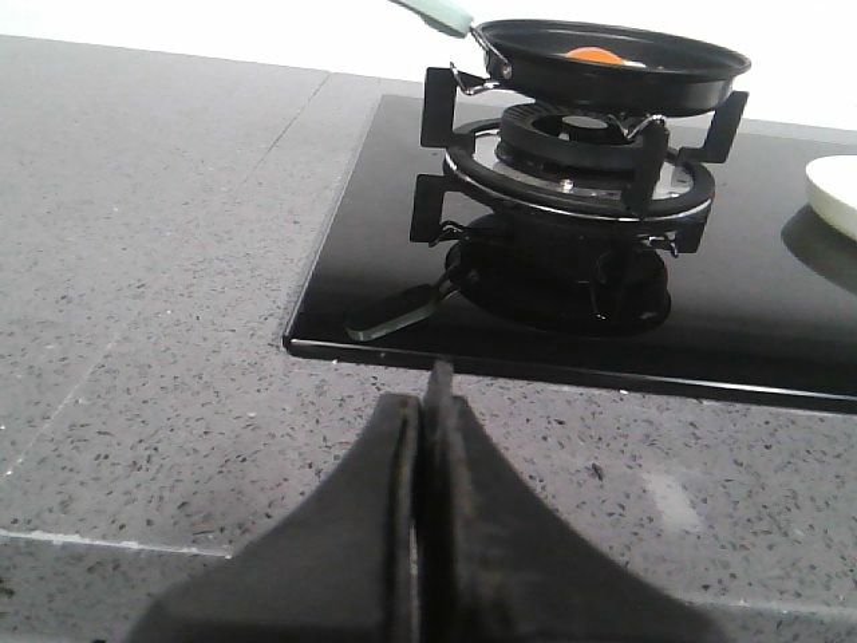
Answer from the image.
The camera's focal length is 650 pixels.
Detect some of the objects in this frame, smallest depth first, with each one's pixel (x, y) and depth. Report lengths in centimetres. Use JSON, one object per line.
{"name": "black frying pan", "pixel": [668, 75], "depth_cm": 33.5}
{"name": "orange object", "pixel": [591, 54], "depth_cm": 40.4}

